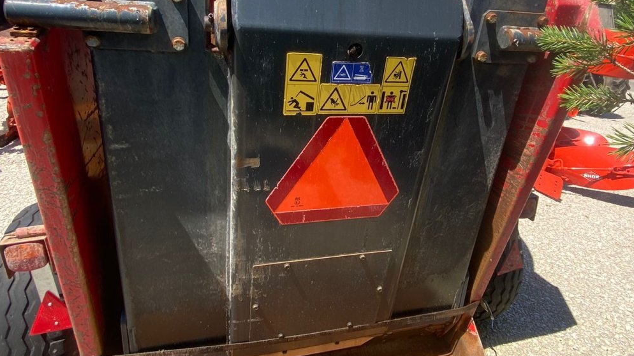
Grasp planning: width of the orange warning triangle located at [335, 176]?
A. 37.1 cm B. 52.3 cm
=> A
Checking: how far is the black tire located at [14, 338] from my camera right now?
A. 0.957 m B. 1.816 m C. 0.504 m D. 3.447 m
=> B
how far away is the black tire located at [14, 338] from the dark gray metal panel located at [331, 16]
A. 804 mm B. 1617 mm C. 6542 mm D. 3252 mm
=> B
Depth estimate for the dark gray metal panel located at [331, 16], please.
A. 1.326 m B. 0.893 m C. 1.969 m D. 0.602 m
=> A
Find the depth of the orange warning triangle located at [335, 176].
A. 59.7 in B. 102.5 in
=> A
